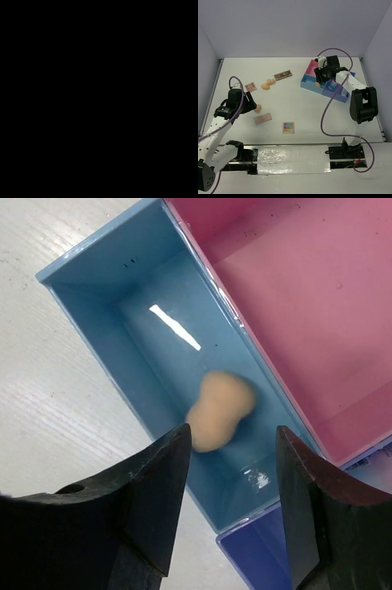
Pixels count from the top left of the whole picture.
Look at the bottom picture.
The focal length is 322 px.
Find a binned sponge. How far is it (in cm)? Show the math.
Position in the image: (221, 412)
Opposite edges: (199, 452), (237, 375)
Apparent size = √((237 - 199)² + (452 - 375)²) = 86 px
True size ≈ 5.7 cm
Distance = focal length × true size / apparent size = 322 × 5.7 / 86 = 21.3 cm
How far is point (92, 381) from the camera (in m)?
0.240
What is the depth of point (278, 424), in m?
0.239
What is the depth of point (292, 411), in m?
0.169
